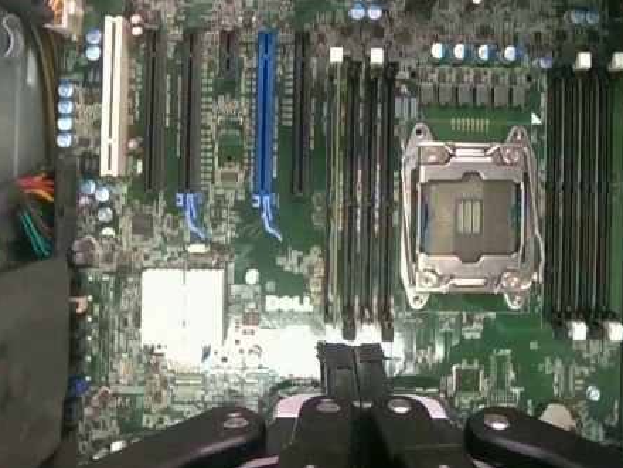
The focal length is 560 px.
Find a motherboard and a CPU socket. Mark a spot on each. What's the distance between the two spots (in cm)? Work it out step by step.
Motherboard: at (340, 151), depth ≈ 31.5 cm
CPU socket: at (469, 193), depth ≈ 31.4 cm
Difference in the image plane ≈ 7.6 cm
Depth difference = 31.5 − 31.4 = 0.1 cm
Straight-line distance = √(difference in the image plane² + depth difference²) = √(7.6² + 0.1²) = 7.6 cm
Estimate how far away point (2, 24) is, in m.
0.264
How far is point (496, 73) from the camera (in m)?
0.318
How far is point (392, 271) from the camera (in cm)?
31.4
